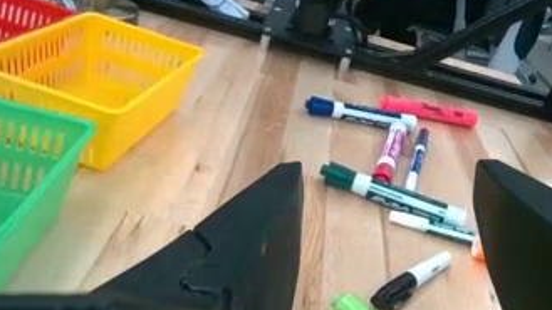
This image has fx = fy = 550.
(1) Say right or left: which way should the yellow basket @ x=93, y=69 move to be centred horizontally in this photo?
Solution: right
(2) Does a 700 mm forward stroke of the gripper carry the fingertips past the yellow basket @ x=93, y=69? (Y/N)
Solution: Y
